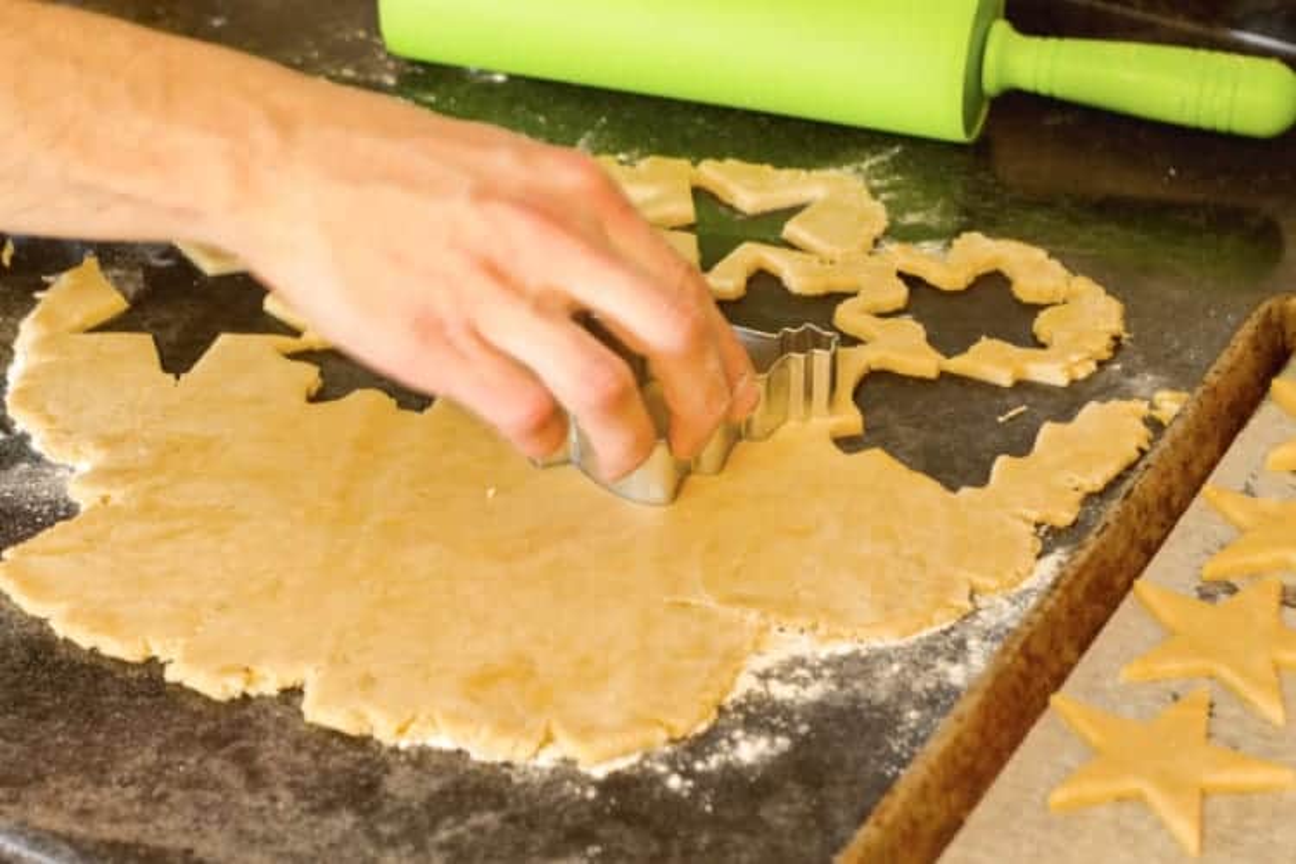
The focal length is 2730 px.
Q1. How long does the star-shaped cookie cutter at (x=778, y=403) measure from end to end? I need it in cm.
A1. ~8 cm

